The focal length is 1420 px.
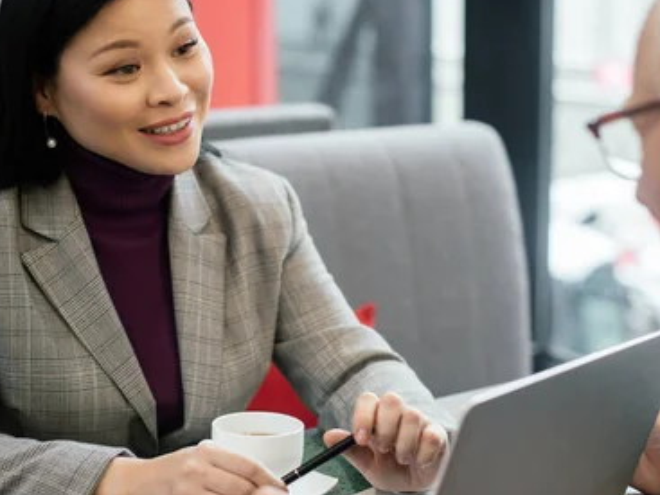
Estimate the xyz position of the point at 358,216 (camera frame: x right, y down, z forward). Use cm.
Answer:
(5, -5, 243)

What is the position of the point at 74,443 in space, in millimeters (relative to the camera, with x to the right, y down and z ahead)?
(-256, 197, 1428)

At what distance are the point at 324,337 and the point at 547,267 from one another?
1934 millimetres

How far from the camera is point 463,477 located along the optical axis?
1.02 m

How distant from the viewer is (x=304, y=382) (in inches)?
71.1

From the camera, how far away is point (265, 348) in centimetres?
180

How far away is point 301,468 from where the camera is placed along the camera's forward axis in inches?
52.7

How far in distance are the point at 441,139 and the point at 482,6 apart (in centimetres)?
102

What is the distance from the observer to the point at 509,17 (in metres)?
3.51

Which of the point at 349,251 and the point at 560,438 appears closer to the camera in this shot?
the point at 560,438

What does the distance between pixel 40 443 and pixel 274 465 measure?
10.0 inches

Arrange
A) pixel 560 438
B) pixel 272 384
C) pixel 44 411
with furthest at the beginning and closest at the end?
pixel 272 384
pixel 44 411
pixel 560 438

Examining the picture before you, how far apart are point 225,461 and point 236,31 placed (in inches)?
140

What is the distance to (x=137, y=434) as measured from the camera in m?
1.68

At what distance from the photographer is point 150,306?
1.73 metres

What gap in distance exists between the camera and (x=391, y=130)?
2592mm

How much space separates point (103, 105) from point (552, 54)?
2.07 m

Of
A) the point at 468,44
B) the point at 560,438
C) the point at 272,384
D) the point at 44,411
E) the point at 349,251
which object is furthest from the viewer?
the point at 468,44

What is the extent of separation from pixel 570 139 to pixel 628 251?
0.32 m

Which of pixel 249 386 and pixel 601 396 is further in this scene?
pixel 249 386

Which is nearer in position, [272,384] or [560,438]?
[560,438]

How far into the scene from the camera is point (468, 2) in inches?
139

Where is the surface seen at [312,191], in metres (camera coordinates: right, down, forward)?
(-0.03, -0.09, 2.38)
